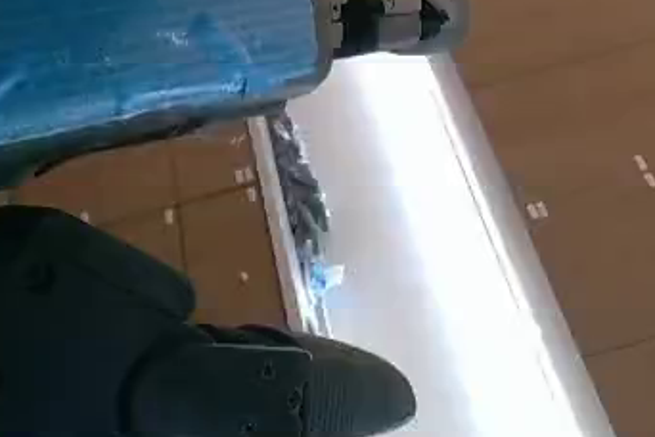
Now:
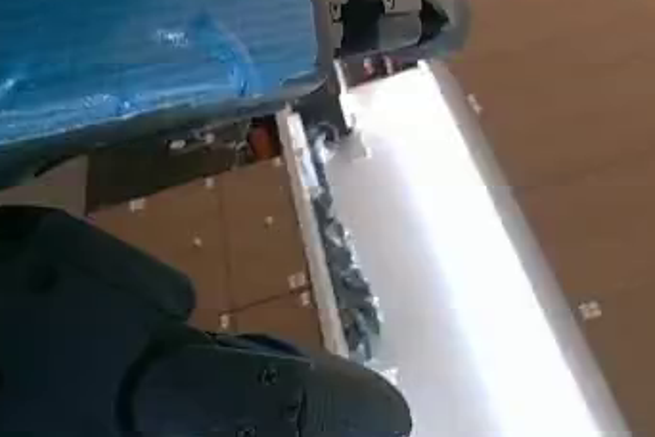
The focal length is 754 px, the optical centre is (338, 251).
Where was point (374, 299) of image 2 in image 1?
[322, 196]
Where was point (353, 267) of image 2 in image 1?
[301, 162]
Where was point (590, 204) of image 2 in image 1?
[543, 103]
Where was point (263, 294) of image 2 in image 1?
[210, 188]
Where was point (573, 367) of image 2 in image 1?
[518, 266]
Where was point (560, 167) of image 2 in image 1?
[514, 64]
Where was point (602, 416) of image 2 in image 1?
[543, 314]
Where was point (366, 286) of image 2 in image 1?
[315, 182]
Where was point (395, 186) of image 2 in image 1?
[346, 80]
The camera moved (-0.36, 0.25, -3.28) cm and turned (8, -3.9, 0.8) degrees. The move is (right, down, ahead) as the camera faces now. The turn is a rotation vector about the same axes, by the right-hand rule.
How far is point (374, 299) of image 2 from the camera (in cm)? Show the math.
Same point in image 1: (322, 196)
Lens distortion: small
Corrected for the turn = (322, 196) rotated by (-8, 3.9, -0.8) degrees = (373, 301)
Disparity in y = 301 - 299 = 2 px, too small to triangulate
Estimated depth: about 233.1 cm
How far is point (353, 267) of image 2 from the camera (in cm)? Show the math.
Same point in image 1: (301, 162)
Lens distortion: small
Corrected for the turn = (301, 162) rotated by (-8, 3.9, -0.8) degrees = (352, 268)
Disparity in x = 352 - 353 = -1 px, too small to triangulate
Estimated depth: about 238.8 cm
